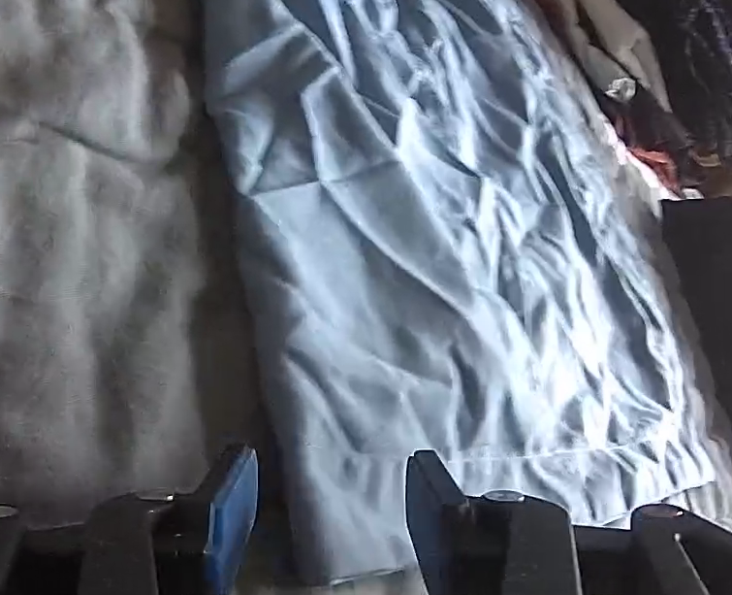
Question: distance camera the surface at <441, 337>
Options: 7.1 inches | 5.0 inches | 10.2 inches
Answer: 10.2 inches

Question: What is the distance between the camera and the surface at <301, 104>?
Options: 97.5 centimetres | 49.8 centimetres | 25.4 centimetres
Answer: 25.4 centimetres

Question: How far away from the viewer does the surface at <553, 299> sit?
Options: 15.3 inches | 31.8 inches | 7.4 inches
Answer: 15.3 inches

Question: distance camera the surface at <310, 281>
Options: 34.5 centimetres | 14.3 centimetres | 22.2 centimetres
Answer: 22.2 centimetres

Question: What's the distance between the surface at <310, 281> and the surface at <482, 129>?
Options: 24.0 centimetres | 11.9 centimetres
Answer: 24.0 centimetres

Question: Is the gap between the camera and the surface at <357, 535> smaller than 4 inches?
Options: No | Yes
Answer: No

